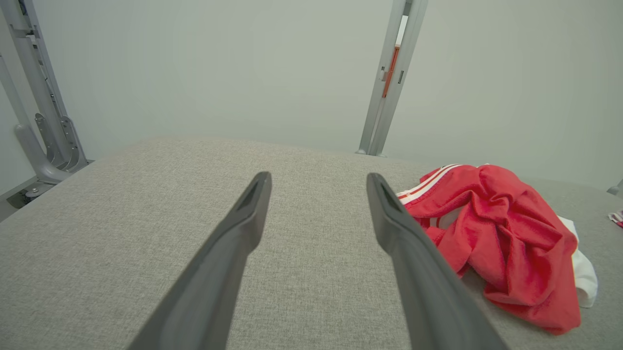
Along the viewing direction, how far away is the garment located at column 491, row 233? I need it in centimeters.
~21.3 centimeters.
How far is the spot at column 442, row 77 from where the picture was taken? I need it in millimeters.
~658 millimeters.
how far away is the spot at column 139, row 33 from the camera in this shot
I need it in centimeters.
~63.0 centimeters.
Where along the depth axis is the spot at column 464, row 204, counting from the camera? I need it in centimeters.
~24.7 centimeters.
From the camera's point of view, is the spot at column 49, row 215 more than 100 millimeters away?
Yes.
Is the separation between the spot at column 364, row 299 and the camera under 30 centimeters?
Yes.
